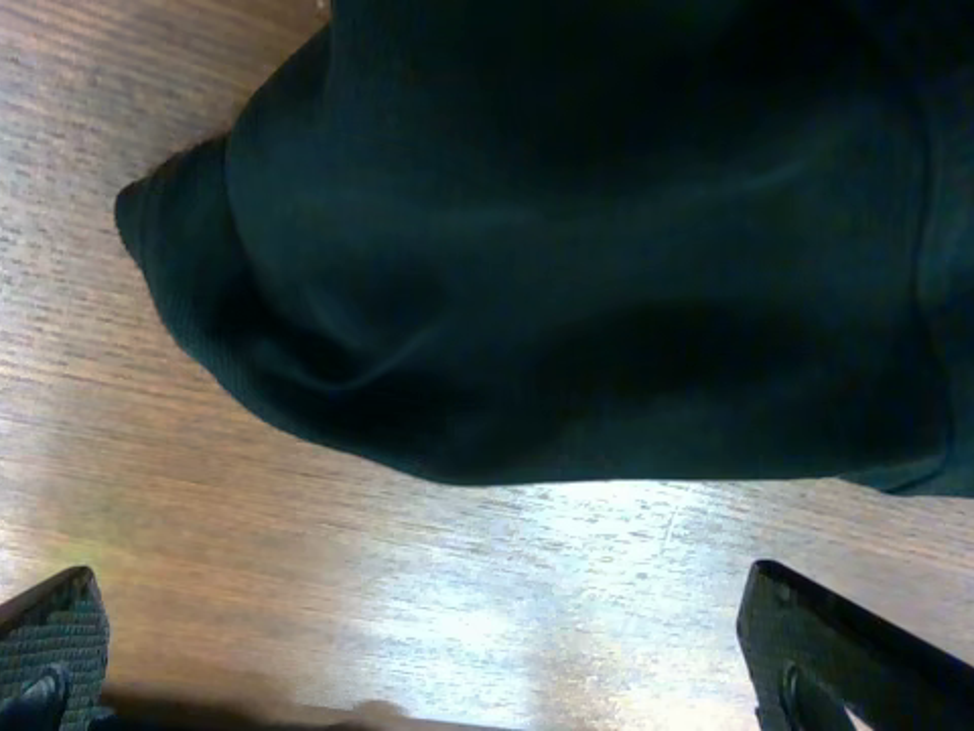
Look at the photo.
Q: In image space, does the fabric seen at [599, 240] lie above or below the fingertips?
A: Above.
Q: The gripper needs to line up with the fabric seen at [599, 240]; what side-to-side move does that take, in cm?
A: Right 3.3 centimeters.
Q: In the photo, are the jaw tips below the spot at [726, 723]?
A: No.
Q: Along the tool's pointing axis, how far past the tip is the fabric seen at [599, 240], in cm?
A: 5.0 centimeters.
